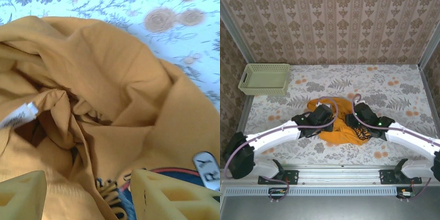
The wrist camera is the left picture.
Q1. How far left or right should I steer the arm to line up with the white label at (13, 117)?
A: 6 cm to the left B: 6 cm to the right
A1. A

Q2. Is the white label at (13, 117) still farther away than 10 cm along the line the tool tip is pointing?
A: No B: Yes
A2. A

